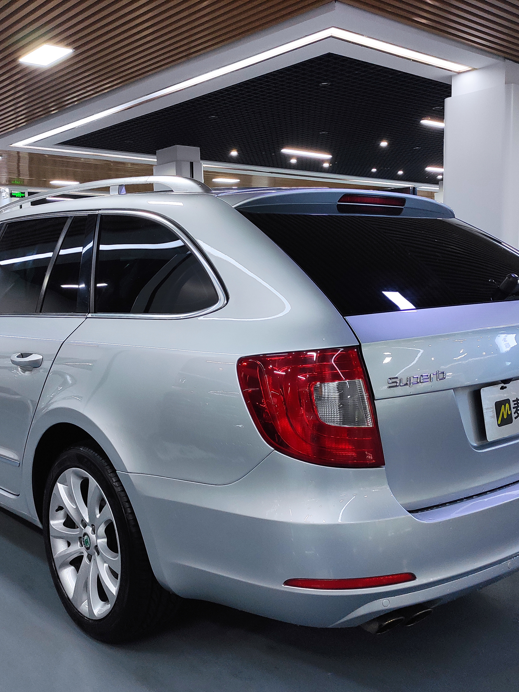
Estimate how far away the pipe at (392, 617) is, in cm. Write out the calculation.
Edges: (362, 628), (432, 609)
True size ≈ 18.0 cm
Size in pixels = √((432 − 362)² + (628 − 609)²) = 73 px
Focal length ≈ 700 px
Distance from the camera = focal length × true size ÷ size in pixels = 700 × 18.0 ÷ 73 = 172.6 cm
